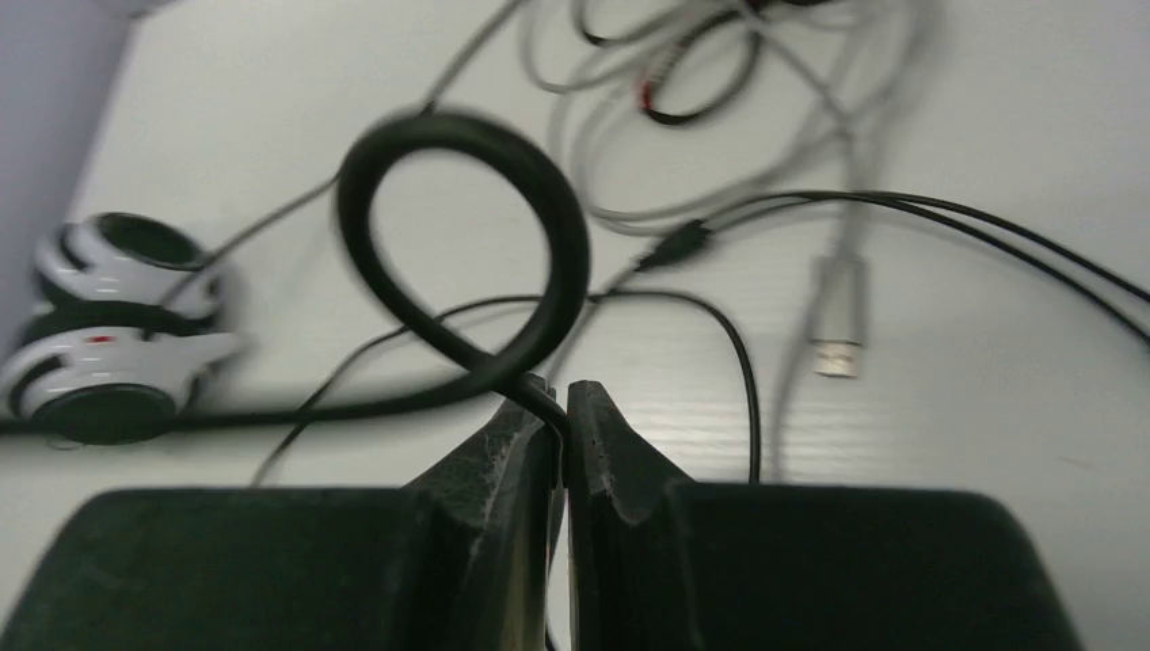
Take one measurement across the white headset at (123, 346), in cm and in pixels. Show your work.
Real span: about 14.6 cm
Edges: (95, 442), (160, 224)
Span in the image = sqrt((160 - 95)^2 + (442 - 224)^2) = 227 px
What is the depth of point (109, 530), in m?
0.033
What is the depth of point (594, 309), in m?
0.279
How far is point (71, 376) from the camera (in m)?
0.323
